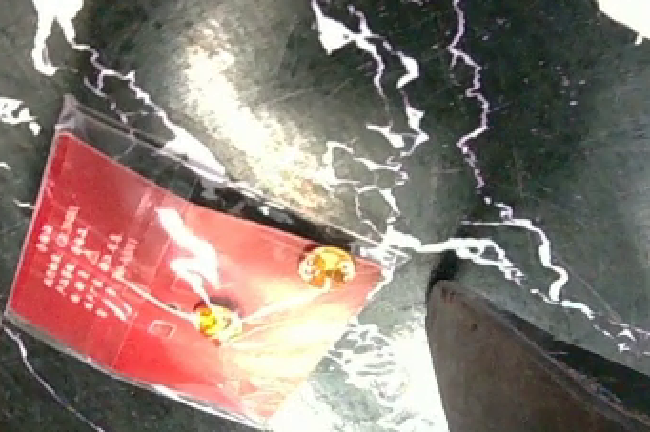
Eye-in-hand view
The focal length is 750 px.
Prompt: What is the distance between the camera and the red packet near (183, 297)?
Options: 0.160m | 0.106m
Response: 0.160m

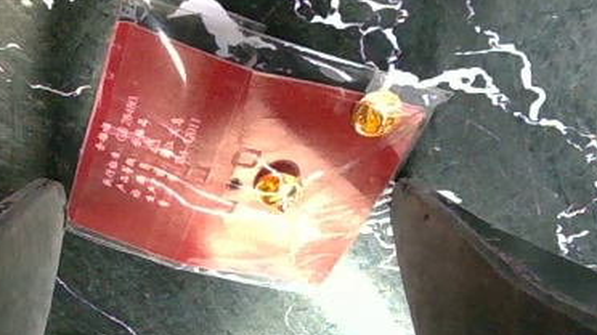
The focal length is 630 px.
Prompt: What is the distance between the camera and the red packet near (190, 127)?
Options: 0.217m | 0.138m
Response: 0.138m

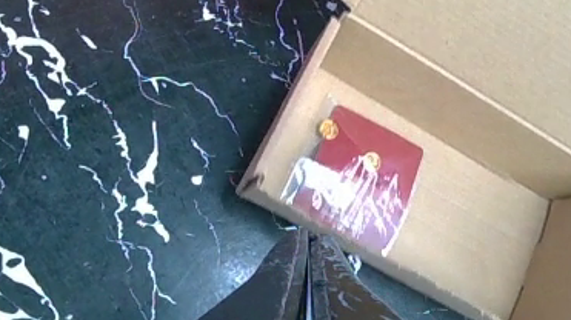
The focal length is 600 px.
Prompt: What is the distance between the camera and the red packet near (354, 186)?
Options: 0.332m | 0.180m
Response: 0.332m

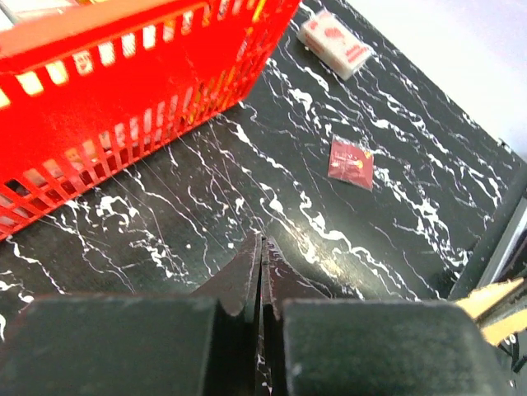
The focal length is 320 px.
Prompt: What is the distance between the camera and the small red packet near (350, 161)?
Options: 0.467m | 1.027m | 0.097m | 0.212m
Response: 0.467m

